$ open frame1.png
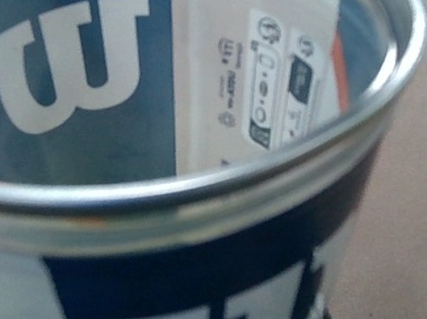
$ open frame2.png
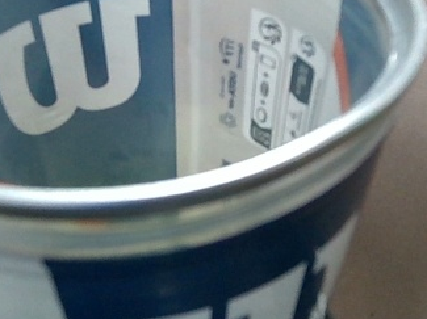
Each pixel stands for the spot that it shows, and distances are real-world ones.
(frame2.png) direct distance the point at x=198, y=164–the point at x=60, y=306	0.097 metres.
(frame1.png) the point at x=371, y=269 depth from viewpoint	0.275 metres.
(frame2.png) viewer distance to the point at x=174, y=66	0.146 metres.
